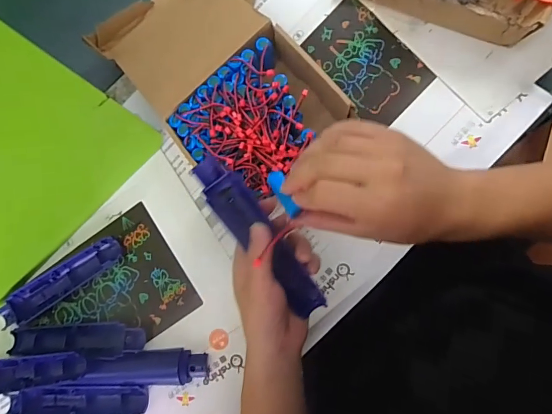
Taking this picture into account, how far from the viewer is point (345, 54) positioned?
45.9cm

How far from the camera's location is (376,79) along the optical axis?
0.451 m

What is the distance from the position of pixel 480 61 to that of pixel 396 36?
0.097m

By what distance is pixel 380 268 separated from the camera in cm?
42.2

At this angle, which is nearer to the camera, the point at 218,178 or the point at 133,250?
the point at 218,178

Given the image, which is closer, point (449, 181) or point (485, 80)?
point (449, 181)

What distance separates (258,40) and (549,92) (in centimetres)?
31.5

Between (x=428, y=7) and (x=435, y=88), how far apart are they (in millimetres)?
84

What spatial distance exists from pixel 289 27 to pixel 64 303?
42.0 cm

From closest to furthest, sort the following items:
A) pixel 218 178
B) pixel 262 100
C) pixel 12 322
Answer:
pixel 218 178 < pixel 262 100 < pixel 12 322

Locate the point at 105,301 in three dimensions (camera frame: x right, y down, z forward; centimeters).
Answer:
(-19.8, 11.0, 45.7)

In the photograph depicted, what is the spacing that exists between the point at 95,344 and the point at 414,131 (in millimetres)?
426

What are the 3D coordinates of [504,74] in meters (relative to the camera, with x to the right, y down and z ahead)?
(0.252, -0.146, 0.432)

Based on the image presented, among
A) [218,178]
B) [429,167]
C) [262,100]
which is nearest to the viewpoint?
[429,167]

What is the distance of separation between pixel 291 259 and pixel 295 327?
0.060 m

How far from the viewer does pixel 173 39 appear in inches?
17.61

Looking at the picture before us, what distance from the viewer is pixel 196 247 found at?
453 millimetres

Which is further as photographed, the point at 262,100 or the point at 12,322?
the point at 12,322

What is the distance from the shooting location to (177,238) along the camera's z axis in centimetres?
45.6

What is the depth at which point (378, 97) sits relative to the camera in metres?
0.449

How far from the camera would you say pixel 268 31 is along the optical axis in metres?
0.424

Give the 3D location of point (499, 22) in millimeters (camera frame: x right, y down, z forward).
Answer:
(222, -184, 390)

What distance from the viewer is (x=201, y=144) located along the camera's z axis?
41.6 centimetres
